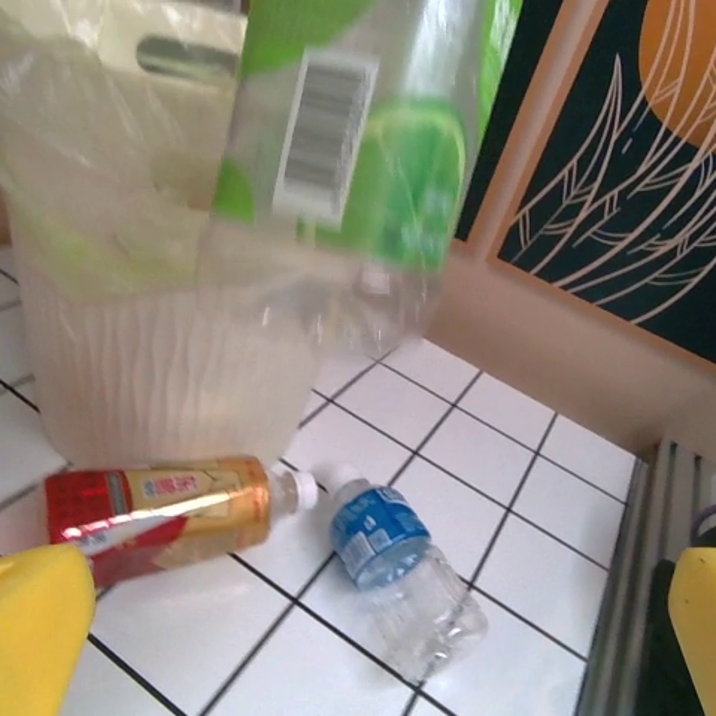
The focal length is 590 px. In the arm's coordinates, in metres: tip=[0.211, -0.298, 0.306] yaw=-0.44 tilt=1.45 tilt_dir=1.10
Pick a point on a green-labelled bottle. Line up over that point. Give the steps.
Green-labelled bottle: pixel (361, 134)
Going straight down, the gripper lands: below the picture
Gap right in the picture ≈ -0.018 m
Gap up in the picture ≈ 0.072 m
Picture right, in the arm's axes = (cos(yaw), sin(yaw)) = (cos(-0.44), sin(-0.44)) = (0.905, -0.426)
Picture up, in the arm's axes = (-sin(yaw), cos(yaw)) = (0.426, 0.905)
Move = gap right * picture right + gap up * picture up = -0.018 * (0.905, -0.426) + 0.072 * (0.426, 0.905) = (0.014, 0.073) m
Goal = tip + move = (0.211, -0.298) + (0.014, 0.073) = (0.225, -0.225) m
Distance to move = sqrt(0.014^2 + 0.073^2) = 0.074 m
Lined up before moving (within 0.02 m)? 0.074 >= 0.02, so no
